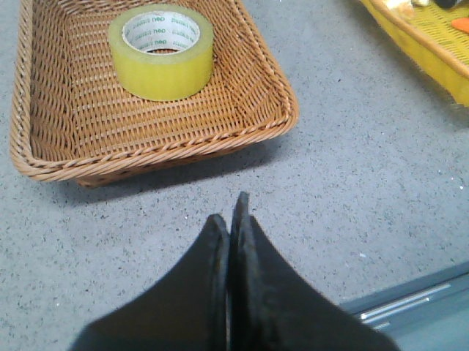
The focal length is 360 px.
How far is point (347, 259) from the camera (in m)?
0.31
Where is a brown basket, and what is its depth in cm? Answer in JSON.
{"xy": [80, 128], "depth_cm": 36.6}
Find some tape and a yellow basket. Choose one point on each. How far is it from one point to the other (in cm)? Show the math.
Tape: pixel (155, 76), depth ≈ 36.4 cm
Yellow basket: pixel (438, 47), depth ≈ 38.1 cm
Difference across the image ≈ 29.6 cm
Depth difference = 38.1 − 36.4 = 1.7 cm
Straight-line distance = √(difference across the image² + depth difference²) = √(29.6² + 1.7²) = 29.6 cm
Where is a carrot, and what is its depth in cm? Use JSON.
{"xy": [456, 25], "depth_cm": 51.3}
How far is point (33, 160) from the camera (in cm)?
27.0
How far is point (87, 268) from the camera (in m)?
0.29
